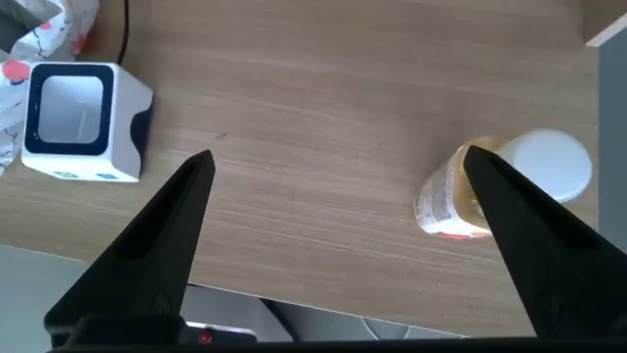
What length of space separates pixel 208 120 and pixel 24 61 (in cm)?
17.9

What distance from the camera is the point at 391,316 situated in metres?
0.320

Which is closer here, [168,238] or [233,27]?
[168,238]

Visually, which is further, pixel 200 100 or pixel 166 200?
pixel 200 100

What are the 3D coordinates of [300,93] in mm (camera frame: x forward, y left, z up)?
(371, 13, 95)

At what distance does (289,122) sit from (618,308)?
0.325m

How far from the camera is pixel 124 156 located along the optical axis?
326mm

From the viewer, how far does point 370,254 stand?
1.091ft

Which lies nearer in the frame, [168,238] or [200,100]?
[168,238]

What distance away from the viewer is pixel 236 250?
1.100 feet

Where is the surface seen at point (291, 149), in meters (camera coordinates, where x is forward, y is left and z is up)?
(0.357, 0.022, 0.029)

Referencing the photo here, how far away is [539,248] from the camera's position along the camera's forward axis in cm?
8.4

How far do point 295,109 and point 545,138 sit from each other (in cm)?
24.9

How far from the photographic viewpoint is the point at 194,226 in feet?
0.335

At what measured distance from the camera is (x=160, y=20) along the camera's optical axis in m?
0.400

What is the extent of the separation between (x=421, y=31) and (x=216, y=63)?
0.823ft

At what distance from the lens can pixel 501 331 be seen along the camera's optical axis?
0.316 m

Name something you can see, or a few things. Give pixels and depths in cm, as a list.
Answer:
- white scanner box [68, 124]: 30.6 cm
- white cap [554, 165]: 17.0 cm
